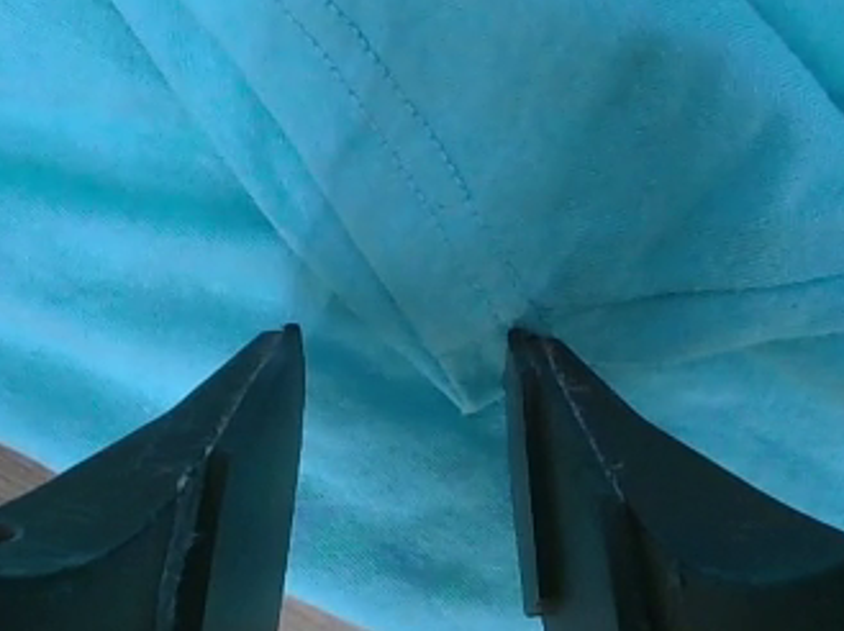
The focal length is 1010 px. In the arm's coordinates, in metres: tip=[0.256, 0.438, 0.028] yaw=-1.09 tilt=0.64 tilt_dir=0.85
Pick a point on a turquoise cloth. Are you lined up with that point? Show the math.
Turquoise cloth: at (724, 6)
Going straight down, the gripper lands at: (405, 355)
Gap right in the picture ~ 0.041 m
Gap up in the picture ~ 0.052 m
Picture right, in the arm's axes = (cos(yaw), sin(yaw)) = (cos(-1.09), sin(-1.09)) = (0.462, -0.887)
Picture up, in the arm's axes = (-sin(yaw), cos(yaw)) = (0.887, 0.462)
Move = gap right * picture right + gap up * picture up = 0.041 * (0.462, -0.887) + 0.052 * (0.887, 0.462) = (0.065, -0.012) m
Goal = tip + move = (0.256, 0.438) + (0.065, -0.012) = (0.321, 0.426) m
Length of the move = sqrt(0.065**2 + (-0.012)**2) = 0.066 m
Lined up (within 0.02 m)? 0.066 >= 0.02, so no
